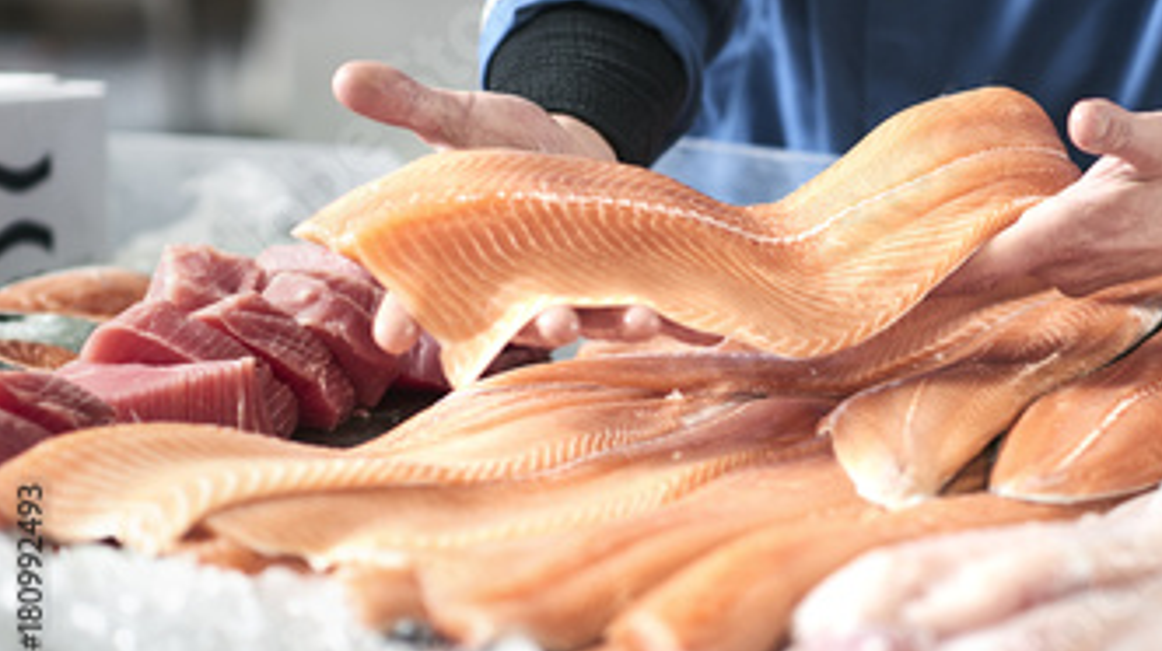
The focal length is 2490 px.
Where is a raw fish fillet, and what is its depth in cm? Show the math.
Location: (698, 243)
Edges: (306, 236), (1076, 173)
Size in the image = sqrt((1076 - 306)^2 + (236 - 173)^2) = 773 px
True size ≈ 39.8 cm
Depth = focal length * true size / size in the image = 2490 * 39.8 / 773 = 128.2 cm
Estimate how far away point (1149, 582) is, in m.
1.091
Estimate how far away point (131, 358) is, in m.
1.366
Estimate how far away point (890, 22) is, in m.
1.815
